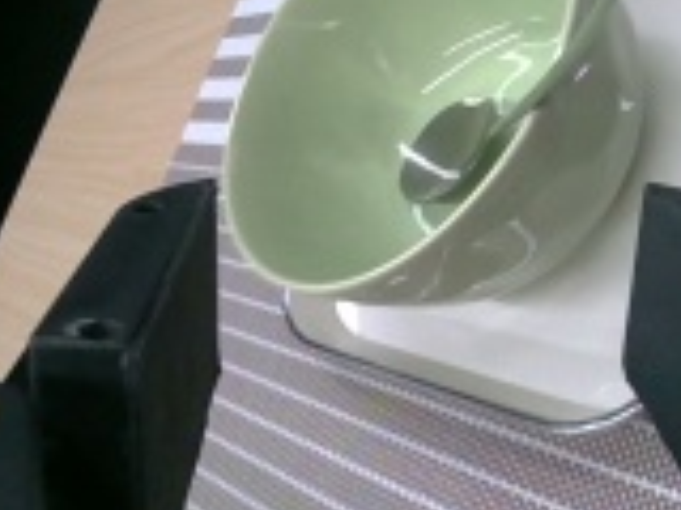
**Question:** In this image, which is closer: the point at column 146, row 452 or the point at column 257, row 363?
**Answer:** the point at column 146, row 452

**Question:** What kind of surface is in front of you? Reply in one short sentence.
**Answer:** It is a light wood-coloured surface partly covered by a striped grey and white woven mat.

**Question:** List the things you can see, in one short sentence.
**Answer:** I can see a green bowl with a spoon in it, a white tray or plate with a dark rim, a striped mat, a light wood-coloured surface and my two black gripper fingers.

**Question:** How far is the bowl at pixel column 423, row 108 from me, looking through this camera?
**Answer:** approx. 28.8 cm

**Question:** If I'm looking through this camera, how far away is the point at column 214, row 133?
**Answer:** approx. 42.6 cm

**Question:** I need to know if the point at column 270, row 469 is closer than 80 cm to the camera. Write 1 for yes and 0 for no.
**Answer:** 1

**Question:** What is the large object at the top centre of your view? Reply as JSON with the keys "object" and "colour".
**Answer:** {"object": "bowl", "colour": "green"}

